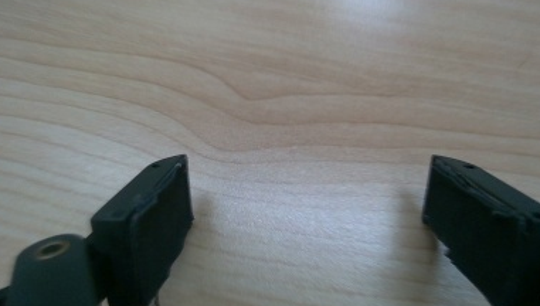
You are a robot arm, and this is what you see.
camera range to pixel x=60, y=57: 140 mm
distance from camera to pixel x=425, y=116: 120 mm
est. distance pixel x=217, y=157 to pixel x=204, y=43: 59 mm
pixel x=417, y=21 camera depth: 142 mm
distance camera to pixel x=204, y=43: 140 mm
pixel x=536, y=138 depth from viewpoint: 114 mm
